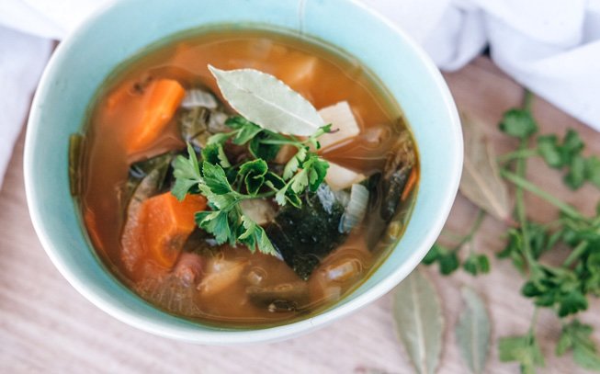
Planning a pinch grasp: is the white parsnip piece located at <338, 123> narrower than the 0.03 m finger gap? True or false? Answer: true
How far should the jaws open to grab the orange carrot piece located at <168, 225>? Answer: roughly 0.024 m
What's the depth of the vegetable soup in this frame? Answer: roughly 0.325 m
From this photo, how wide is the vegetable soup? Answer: roughly 0.113 m
